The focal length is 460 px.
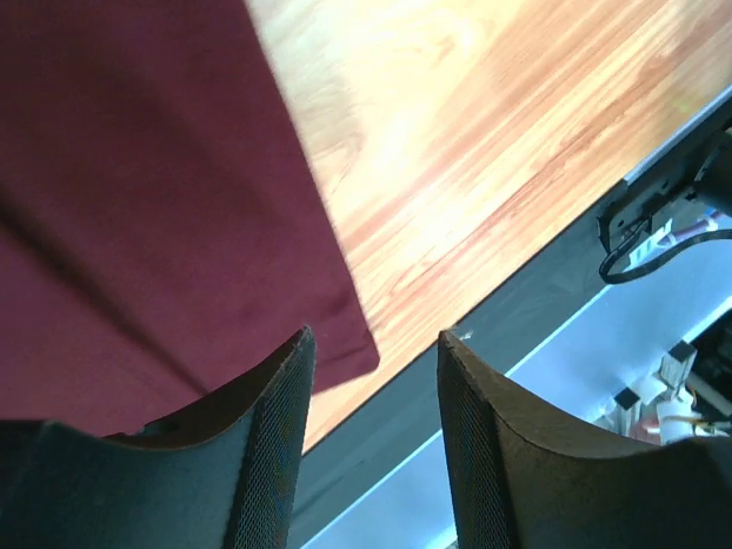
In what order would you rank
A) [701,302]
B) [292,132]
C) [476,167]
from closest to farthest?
[292,132], [476,167], [701,302]

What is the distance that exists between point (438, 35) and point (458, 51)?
1.2cm

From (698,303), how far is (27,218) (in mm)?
698

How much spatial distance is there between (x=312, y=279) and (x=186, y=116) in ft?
0.29

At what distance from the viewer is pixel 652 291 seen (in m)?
0.46

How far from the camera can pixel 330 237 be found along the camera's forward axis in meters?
0.20

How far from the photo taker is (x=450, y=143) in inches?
7.80

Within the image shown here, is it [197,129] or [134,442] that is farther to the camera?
[197,129]

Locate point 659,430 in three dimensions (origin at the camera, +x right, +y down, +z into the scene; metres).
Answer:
(0.433, 0.230, 0.658)

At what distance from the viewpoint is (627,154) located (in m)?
0.28

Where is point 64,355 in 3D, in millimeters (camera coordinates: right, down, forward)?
(-109, 29, 166)

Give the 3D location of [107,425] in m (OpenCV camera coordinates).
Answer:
(-0.111, 0.065, 0.198)

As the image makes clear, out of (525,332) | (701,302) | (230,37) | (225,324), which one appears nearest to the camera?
(230,37)

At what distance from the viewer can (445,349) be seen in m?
0.12

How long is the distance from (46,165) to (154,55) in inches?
1.65

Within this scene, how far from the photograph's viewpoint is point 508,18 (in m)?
0.17

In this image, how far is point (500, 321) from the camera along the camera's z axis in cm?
32.8

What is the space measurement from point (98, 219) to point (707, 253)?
56.0 centimetres

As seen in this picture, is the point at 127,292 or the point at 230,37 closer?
the point at 230,37

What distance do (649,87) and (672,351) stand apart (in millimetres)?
559

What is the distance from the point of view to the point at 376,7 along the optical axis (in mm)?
145

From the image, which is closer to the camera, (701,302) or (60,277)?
(60,277)

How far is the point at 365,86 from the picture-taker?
0.529 feet
